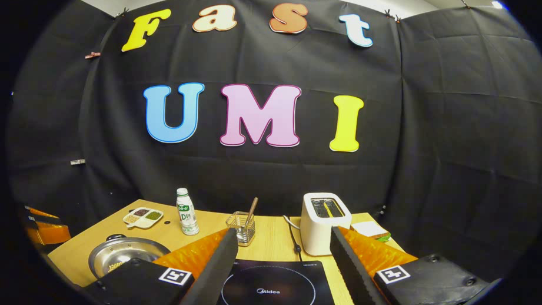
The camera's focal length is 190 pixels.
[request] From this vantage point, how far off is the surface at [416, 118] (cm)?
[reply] Estimated at 80.1 centimetres.
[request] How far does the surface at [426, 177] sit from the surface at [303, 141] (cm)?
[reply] My estimate is 70.6 centimetres.
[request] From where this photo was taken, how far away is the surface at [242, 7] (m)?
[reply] Roughly 0.756 metres from the viewpoint.
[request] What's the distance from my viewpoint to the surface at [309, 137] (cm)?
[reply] The surface at [309, 137] sits about 89.2 centimetres away.
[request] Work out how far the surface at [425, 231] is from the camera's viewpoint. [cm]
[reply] 66.4 centimetres or so.
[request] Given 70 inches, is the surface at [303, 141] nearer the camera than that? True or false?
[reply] true
